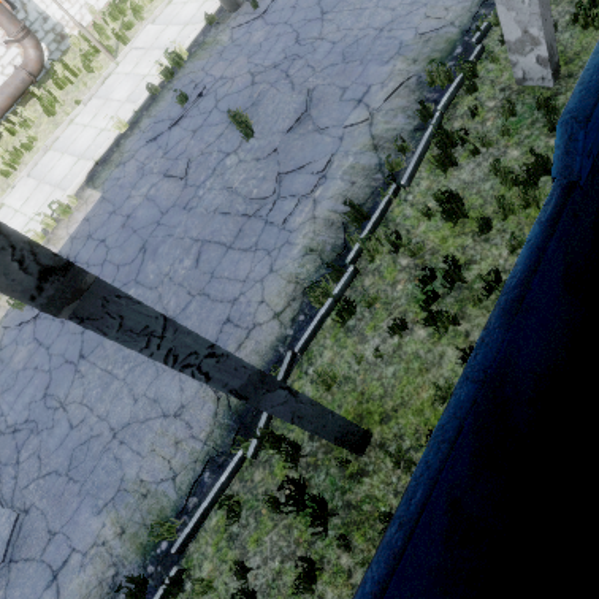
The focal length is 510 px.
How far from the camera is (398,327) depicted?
21.4 ft

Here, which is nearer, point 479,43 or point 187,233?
point 479,43

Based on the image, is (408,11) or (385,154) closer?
(385,154)

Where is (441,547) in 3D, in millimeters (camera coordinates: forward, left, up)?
(2916, -834, -1423)

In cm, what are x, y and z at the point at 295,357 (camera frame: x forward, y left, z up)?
(738, 1, -81)

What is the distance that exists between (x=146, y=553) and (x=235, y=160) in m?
7.03

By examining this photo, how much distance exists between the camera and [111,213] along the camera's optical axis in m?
12.0

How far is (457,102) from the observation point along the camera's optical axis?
7.95m

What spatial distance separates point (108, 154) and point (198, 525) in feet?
32.8

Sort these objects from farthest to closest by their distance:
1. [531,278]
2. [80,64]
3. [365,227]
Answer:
[80,64] → [365,227] → [531,278]

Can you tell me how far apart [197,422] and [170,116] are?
8.18 metres

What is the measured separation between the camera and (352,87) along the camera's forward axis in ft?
31.4

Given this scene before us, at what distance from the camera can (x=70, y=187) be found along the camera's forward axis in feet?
44.0

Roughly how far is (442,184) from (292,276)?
275cm

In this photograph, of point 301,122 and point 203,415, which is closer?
point 203,415

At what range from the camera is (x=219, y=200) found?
1013 centimetres

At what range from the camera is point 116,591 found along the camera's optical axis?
22.0 feet

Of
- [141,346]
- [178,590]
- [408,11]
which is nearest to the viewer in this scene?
[141,346]

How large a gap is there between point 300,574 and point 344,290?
3.61m

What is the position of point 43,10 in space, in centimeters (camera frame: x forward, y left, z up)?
(1862, 880, 1019)

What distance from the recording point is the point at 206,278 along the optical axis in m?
9.25

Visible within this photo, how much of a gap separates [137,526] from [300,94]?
8096mm

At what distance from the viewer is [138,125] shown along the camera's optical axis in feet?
44.2
